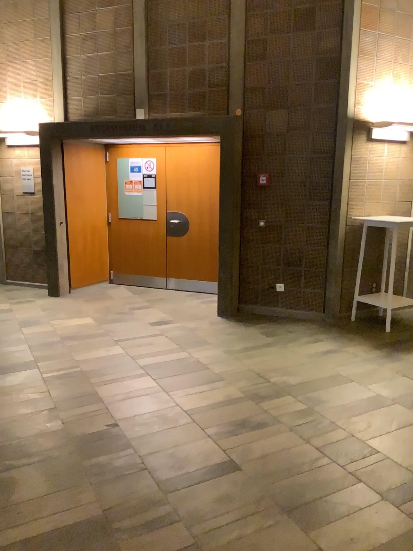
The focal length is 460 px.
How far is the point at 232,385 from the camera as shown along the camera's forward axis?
11.5 ft

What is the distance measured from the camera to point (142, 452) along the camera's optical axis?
2600mm

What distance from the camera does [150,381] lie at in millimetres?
3543

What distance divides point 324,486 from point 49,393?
2006mm

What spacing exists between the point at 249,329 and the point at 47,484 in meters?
2.89

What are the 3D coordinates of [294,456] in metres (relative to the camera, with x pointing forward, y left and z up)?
(2.59, -0.51, -1.06)

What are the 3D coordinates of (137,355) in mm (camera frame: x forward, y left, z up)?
(4078, 607, -765)

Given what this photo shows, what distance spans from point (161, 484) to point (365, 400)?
1.69 metres

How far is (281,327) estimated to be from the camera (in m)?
4.95

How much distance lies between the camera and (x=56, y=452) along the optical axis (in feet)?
8.49

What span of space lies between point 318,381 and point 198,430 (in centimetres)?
121

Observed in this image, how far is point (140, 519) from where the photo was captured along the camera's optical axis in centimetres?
209

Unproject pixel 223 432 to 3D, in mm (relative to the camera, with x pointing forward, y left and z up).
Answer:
(2826, -112, -1009)

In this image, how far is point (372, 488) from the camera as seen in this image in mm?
2322

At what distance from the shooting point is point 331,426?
2.92 metres

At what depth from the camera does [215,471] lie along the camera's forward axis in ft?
7.99
